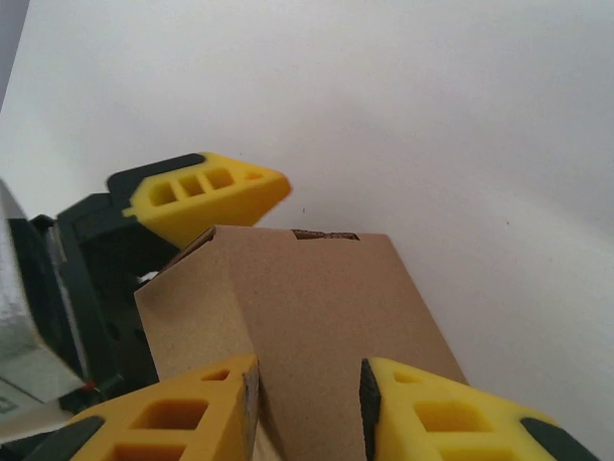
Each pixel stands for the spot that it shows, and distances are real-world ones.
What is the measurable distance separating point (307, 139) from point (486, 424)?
0.572 ft

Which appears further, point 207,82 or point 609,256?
point 207,82

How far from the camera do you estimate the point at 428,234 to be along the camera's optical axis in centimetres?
17.2

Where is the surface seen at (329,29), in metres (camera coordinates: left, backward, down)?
(-0.012, -0.210, -0.108)

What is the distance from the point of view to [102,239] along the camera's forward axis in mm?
130

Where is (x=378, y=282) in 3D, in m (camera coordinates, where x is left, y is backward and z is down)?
(-0.027, -0.150, 0.020)

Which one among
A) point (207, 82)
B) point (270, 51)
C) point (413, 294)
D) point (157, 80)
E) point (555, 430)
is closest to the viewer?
point (555, 430)

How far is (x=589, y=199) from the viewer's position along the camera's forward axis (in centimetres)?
13.7

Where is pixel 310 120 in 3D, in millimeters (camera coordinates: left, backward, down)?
(-2, -214, -60)

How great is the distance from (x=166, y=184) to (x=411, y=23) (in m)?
0.14

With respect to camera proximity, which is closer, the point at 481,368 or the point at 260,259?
the point at 260,259

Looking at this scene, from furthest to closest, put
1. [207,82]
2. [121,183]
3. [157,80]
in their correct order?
[157,80] > [207,82] > [121,183]

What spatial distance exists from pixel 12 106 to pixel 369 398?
2.004 ft

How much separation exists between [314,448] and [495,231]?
0.359ft

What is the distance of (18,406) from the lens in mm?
107

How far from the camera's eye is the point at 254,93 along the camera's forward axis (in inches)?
9.50

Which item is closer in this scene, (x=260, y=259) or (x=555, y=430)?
(x=555, y=430)

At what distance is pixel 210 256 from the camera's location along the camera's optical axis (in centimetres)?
11.0

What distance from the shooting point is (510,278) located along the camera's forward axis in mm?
151

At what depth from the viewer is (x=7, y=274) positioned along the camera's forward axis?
0.10 m

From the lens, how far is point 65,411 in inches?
4.75

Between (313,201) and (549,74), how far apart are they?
117 millimetres

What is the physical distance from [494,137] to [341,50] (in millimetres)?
93
